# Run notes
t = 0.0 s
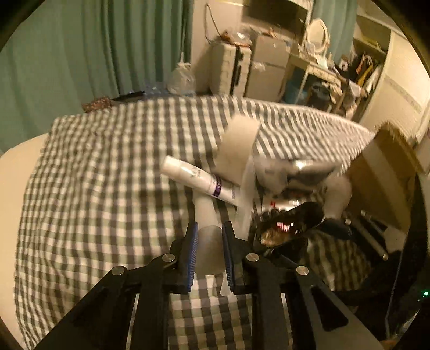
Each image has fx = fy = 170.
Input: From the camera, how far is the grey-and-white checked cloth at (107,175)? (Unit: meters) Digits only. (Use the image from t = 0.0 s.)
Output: 0.196
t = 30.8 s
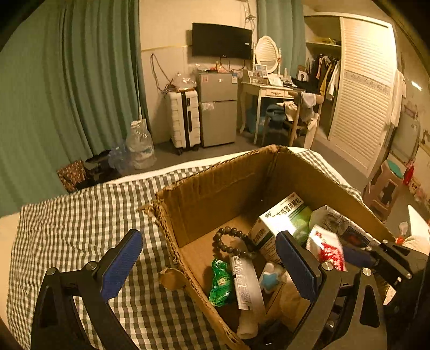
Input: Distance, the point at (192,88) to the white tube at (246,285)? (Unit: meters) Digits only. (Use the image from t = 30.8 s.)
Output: 1.536
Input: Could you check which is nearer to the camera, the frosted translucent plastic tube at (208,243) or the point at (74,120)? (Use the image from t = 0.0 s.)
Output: frosted translucent plastic tube at (208,243)
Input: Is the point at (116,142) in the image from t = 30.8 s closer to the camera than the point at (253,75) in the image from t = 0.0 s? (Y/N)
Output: N
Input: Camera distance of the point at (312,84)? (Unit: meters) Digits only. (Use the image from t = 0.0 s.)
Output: 1.187
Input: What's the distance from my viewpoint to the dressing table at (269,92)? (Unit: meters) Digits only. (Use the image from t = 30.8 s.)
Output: 1.459
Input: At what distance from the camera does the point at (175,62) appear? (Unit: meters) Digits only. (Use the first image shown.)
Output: 1.382
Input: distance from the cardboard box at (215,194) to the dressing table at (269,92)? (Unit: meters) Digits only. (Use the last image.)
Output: 1.693
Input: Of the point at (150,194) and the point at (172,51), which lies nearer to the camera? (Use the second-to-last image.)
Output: point at (150,194)
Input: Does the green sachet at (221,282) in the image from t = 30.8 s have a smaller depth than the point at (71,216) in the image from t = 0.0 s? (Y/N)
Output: N
